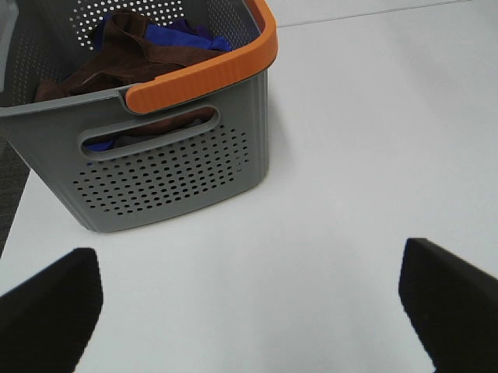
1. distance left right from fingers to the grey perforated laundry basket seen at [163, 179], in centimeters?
left by 8.0 centimeters
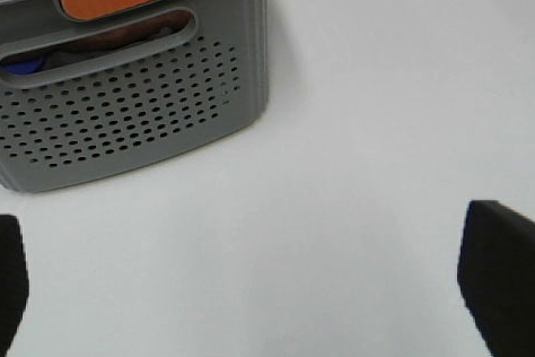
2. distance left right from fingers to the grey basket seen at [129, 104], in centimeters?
left by 7.0 centimeters
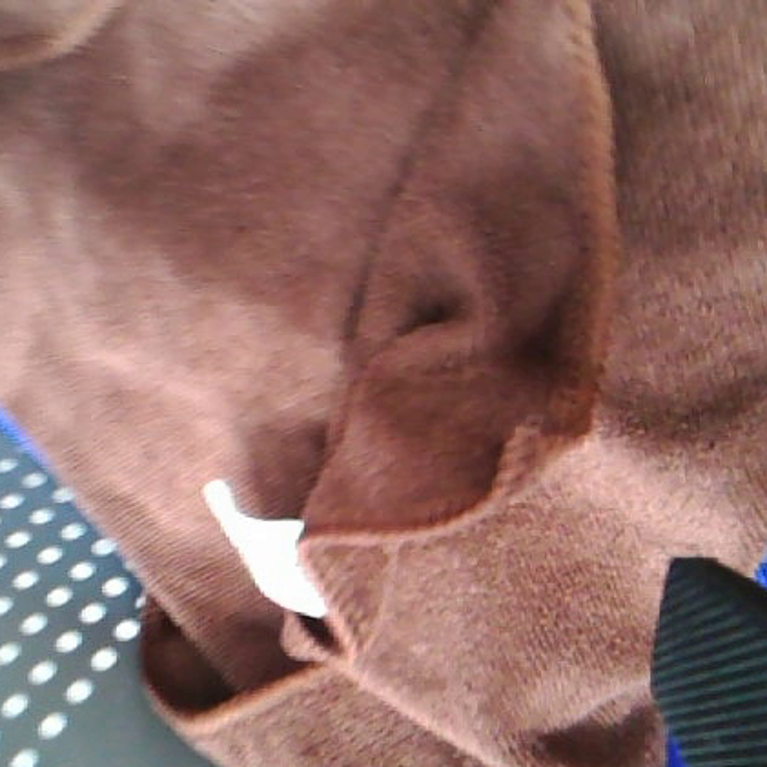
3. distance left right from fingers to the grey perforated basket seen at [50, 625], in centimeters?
left by 6.3 centimeters
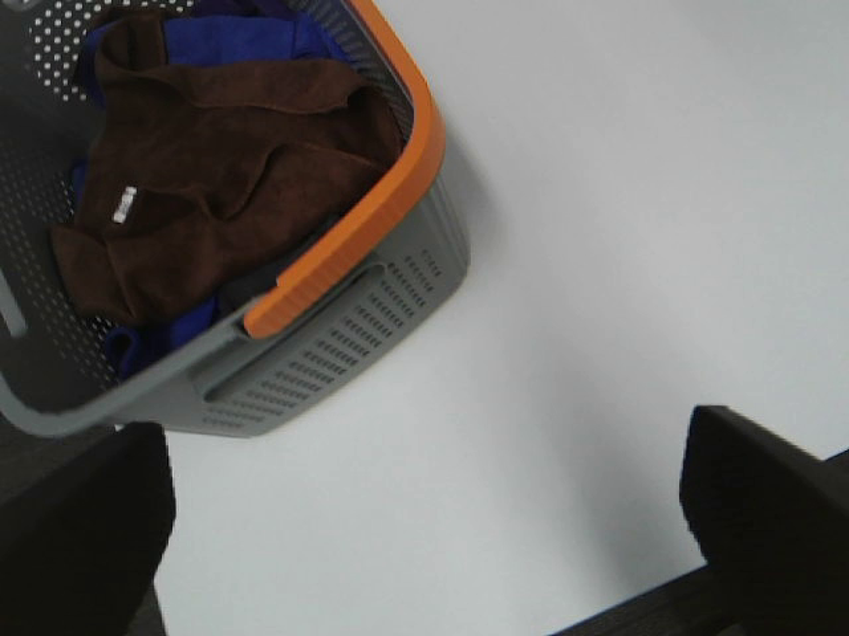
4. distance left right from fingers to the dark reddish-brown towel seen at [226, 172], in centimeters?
left by 13.8 centimeters
